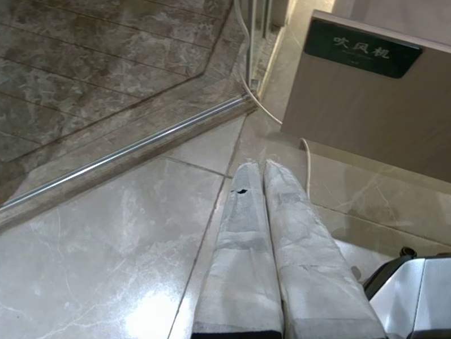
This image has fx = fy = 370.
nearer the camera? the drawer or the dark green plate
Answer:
The dark green plate.
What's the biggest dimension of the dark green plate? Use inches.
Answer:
3.7 in.
